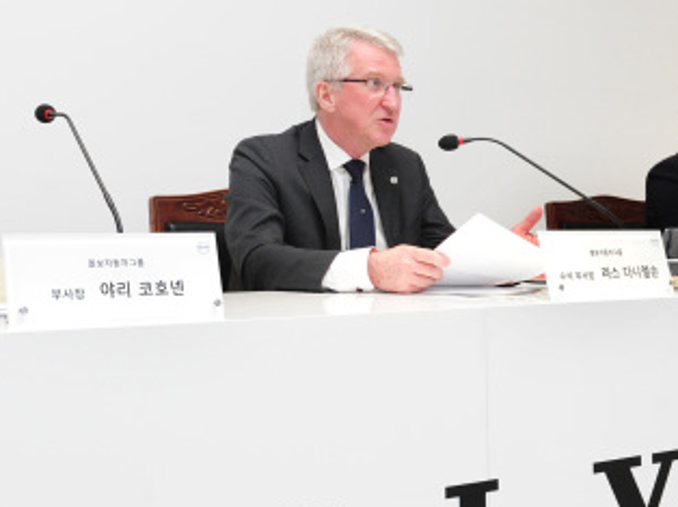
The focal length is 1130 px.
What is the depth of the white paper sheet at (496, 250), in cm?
177.8
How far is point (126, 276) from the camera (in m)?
1.247
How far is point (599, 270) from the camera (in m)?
1.673
